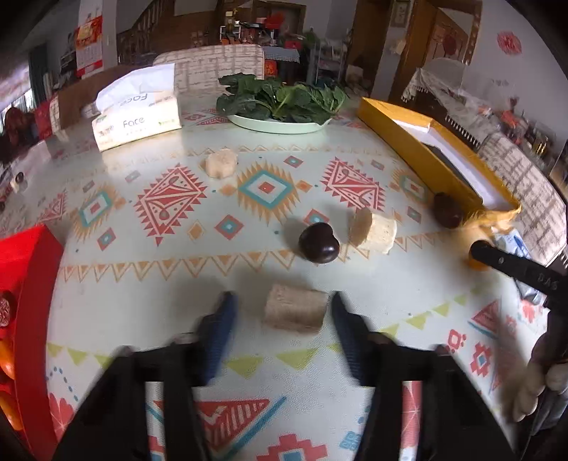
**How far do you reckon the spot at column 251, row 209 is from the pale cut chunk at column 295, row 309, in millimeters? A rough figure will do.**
approx 103 millimeters

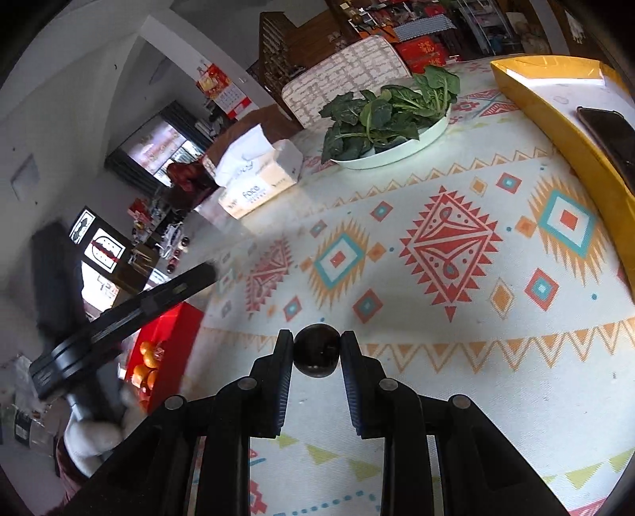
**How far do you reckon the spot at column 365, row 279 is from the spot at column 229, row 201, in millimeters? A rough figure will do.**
approx 300 millimeters

